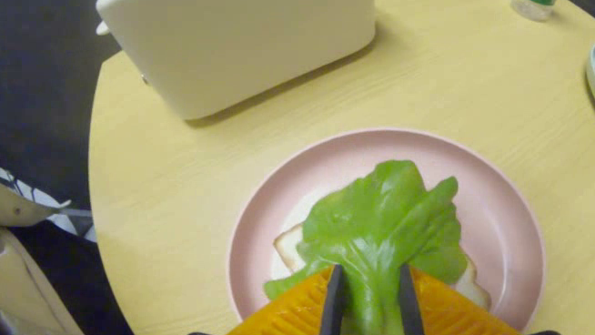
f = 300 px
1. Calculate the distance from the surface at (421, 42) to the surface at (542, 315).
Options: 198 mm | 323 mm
323 mm
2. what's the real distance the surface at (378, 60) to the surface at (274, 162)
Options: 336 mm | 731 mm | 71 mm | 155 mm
155 mm
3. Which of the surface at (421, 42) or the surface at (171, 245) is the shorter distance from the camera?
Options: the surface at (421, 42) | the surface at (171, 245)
the surface at (171, 245)
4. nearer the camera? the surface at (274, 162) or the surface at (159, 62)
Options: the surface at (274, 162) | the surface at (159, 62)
the surface at (159, 62)
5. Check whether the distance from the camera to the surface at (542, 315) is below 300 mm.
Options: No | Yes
Yes
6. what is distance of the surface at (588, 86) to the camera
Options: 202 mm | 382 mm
202 mm
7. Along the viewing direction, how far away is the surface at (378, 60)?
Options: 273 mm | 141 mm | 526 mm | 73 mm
273 mm
